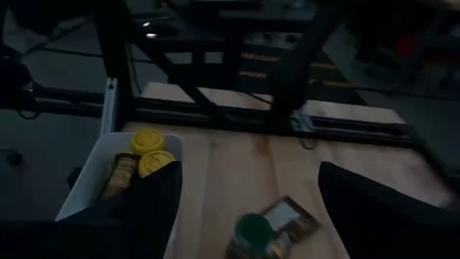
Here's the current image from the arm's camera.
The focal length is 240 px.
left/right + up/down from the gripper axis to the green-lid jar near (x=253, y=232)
1.4cm to the right / 14.3cm down.

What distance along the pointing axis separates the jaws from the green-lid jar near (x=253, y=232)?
~11.1cm.

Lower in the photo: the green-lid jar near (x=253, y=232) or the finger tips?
The green-lid jar near (x=253, y=232).

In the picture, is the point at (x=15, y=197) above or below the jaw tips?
Below.

